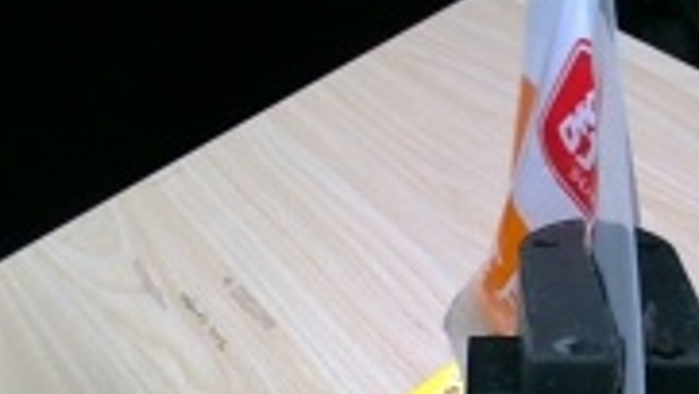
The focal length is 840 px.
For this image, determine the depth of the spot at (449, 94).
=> 57 cm.
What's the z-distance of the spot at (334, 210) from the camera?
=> 51 cm.
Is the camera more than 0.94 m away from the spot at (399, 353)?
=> No.
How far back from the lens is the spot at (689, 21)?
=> 143 cm.
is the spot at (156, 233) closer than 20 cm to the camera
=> No.
